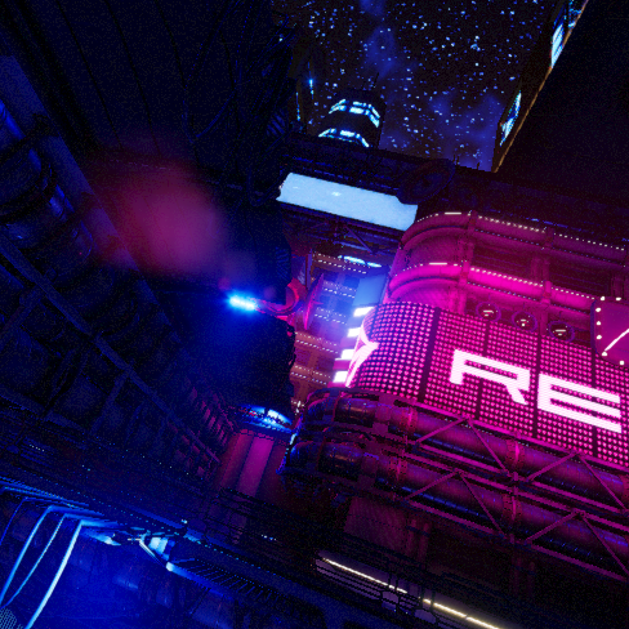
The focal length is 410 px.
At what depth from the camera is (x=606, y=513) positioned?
1974cm

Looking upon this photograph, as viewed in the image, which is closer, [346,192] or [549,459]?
[549,459]

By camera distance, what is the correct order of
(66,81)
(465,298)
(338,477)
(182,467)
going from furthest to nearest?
(465,298)
(182,467)
(338,477)
(66,81)

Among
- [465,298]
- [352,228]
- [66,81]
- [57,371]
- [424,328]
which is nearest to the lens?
[66,81]

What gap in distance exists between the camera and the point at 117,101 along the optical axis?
7150 millimetres

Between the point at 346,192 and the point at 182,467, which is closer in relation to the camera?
the point at 182,467

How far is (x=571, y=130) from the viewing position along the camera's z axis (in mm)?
54460

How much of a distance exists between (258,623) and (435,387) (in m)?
15.8

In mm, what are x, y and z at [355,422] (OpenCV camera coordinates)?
(2014, 5549, 21647)

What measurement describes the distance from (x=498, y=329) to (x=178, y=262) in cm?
1976

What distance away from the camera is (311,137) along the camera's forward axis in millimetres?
40729

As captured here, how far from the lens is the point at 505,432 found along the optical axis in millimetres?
20475

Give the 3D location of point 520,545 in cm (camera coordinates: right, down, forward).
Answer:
(868, 985, 1843)

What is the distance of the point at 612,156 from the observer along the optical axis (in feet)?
182

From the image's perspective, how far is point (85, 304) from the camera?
10.6m

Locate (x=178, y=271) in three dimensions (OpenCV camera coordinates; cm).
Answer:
(-407, -129, 1197)

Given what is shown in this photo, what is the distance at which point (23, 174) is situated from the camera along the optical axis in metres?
7.37

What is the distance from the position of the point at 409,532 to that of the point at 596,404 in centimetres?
1195

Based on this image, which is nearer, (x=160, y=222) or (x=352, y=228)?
(x=160, y=222)

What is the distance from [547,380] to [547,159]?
47.6 meters

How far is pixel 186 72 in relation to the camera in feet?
20.8

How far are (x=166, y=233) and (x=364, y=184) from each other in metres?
33.7

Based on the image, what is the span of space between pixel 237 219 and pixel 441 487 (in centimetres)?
1571
